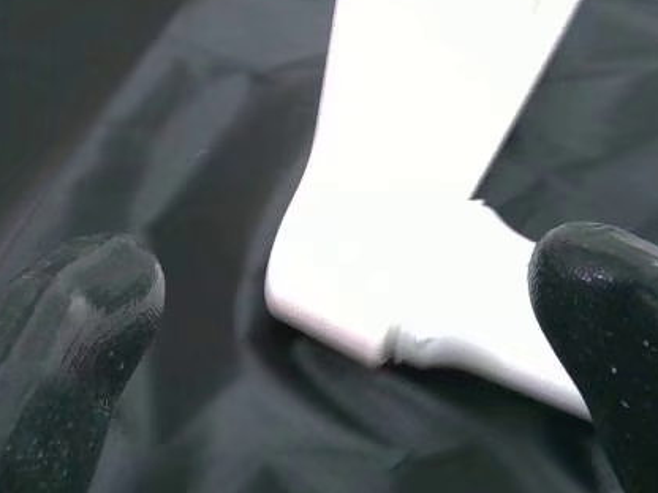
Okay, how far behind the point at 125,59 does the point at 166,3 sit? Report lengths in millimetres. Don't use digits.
Sixty-five millimetres
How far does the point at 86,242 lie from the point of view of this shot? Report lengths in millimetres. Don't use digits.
Ninety-one millimetres
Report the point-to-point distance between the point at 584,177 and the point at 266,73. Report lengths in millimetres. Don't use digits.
One hundred forty-two millimetres
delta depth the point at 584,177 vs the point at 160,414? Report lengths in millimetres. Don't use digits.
Ninety-two millimetres
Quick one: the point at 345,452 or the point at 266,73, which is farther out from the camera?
The point at 266,73
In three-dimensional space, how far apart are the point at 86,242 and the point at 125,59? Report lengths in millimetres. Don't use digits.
Two hundred thirty-one millimetres
